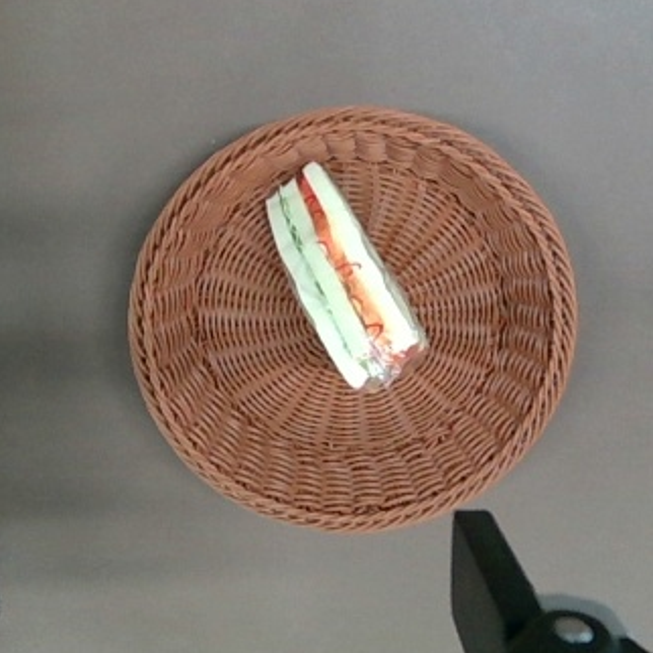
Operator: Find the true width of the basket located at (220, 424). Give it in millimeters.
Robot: The basket located at (220, 424): about 295 mm.
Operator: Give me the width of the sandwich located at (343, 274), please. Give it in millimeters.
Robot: My estimate is 54 mm.
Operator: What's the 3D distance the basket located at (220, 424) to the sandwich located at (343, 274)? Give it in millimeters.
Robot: About 161 mm.
